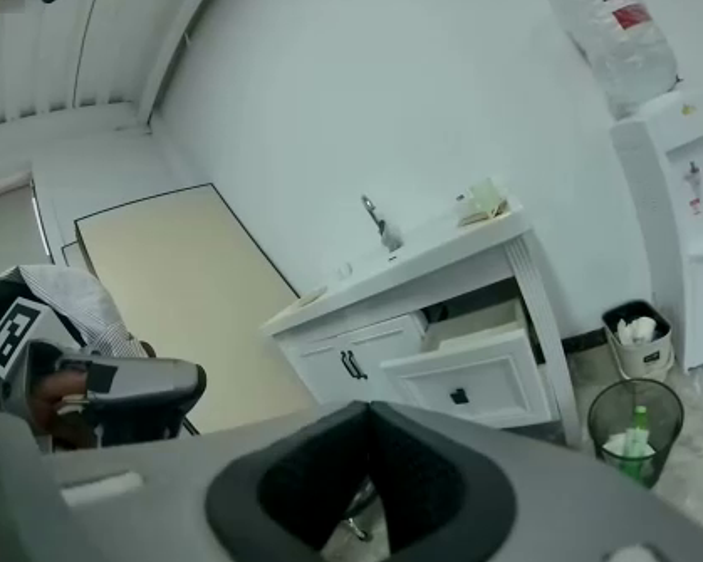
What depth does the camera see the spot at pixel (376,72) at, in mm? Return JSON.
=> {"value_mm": 823}
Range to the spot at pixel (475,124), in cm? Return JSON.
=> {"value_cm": 73.7}
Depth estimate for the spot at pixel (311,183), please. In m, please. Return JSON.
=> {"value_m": 1.180}
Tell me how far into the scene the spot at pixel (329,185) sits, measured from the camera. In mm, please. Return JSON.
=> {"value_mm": 1135}
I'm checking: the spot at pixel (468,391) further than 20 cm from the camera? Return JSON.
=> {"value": true}
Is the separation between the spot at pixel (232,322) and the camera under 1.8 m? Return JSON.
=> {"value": true}
